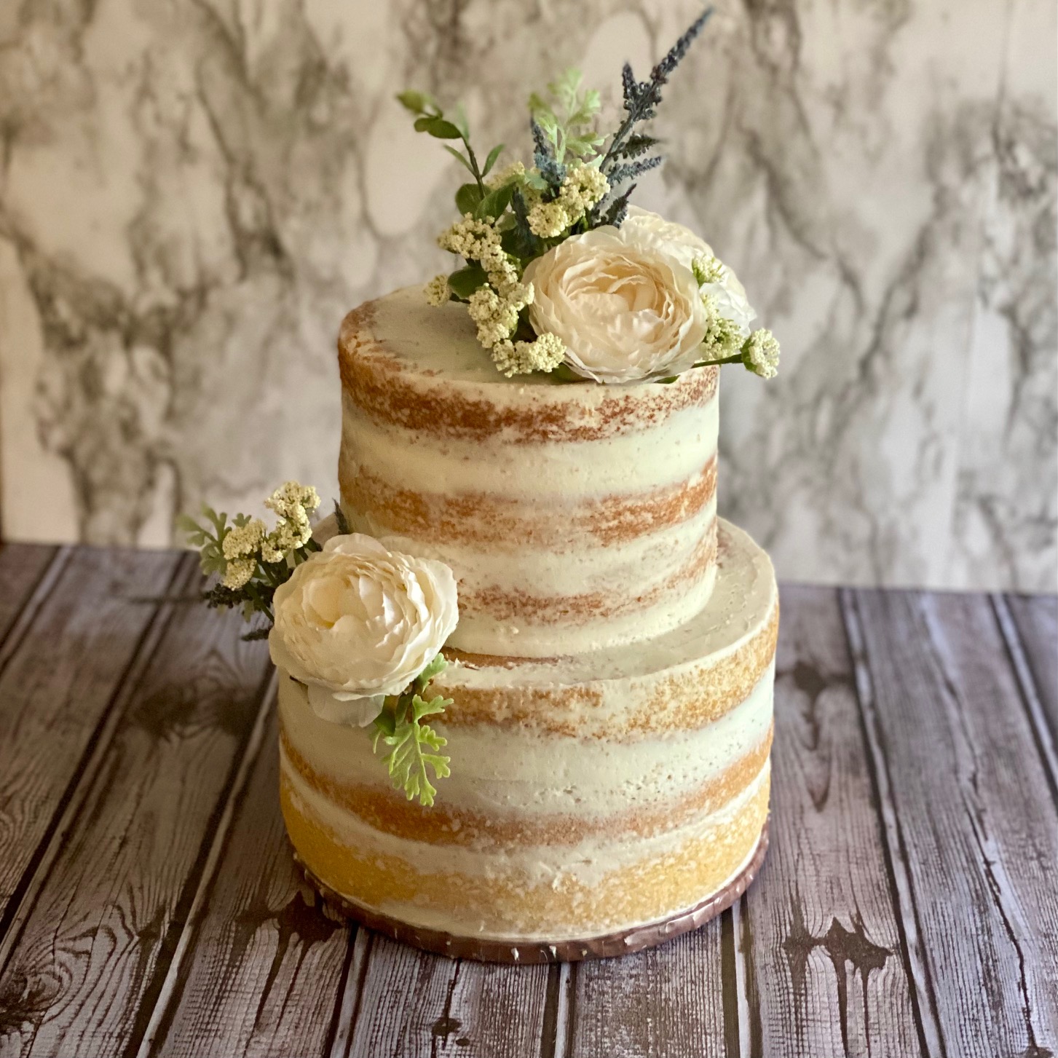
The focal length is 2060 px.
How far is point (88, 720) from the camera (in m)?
1.04
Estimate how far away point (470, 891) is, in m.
0.85
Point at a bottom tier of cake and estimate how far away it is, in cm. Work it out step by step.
Pixel: (558, 789)
Endpoints: (313, 874), (770, 709)
Span in the image = √((770 - 313)² + (874 - 709)²) = 486 px
Actual span ≈ 20.0 cm
Distance from the camera = focal length · actual span / span in the image = 2060 · 20.0 / 486 = 84.8 cm
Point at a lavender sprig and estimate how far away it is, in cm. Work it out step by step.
Pixel: (635, 116)
Endpoints: (597, 226), (707, 7)
Span in the image = √((707 - 597)² + (226 - 7)²) = 245 px
Actual span ≈ 9.5 cm
Distance from the camera = focal length · actual span / span in the image = 2060 · 9.5 / 245 = 79.9 cm
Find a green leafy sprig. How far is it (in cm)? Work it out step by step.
Pixel: (413, 737)
Endpoints: (411, 800), (438, 654)
Span in the image = √((438 - 411)² + (800 - 654)²) = 148 px
Actual span ≈ 5.8 cm
Distance from the camera = focal length · actual span / span in the image = 2060 · 5.8 / 148 = 80.7 cm
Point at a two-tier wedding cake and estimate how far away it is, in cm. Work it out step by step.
Pixel: (526, 577)
Endpoints: (500, 957), (564, 75)
Span in the image = √((564 - 500)² + (957 - 75)²) = 884 px
Actual span ≈ 35.3 cm
Distance from the camera = focal length · actual span / span in the image = 2060 · 35.3 / 884 = 82.3 cm
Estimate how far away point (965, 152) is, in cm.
113.0
